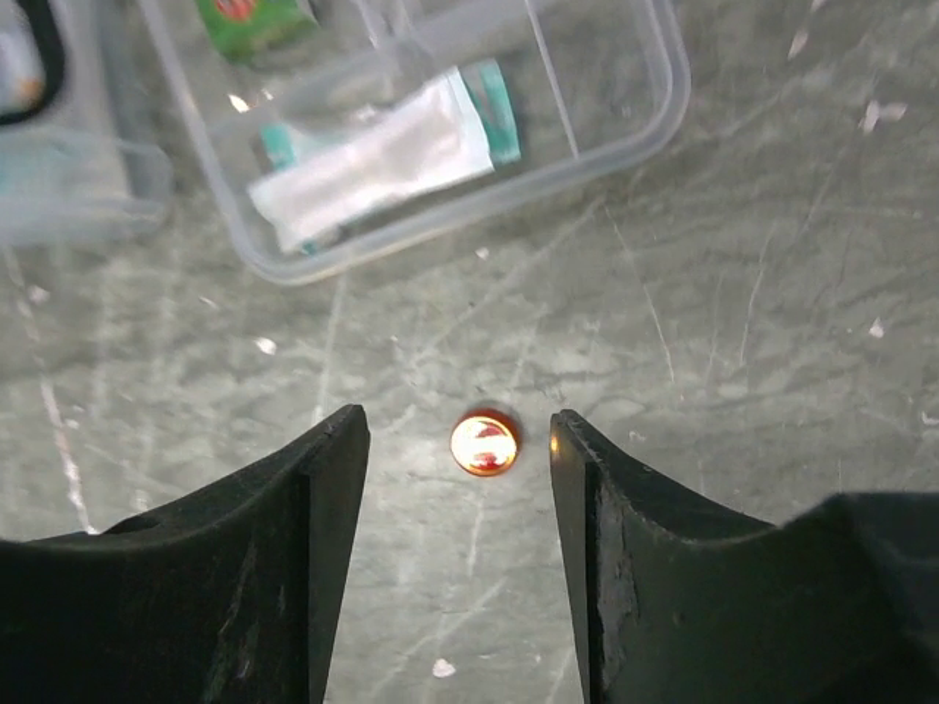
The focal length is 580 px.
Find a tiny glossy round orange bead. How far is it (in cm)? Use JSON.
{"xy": [483, 443], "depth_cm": 21.7}
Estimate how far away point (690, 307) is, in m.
0.198
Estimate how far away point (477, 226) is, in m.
0.207
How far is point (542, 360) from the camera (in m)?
0.213
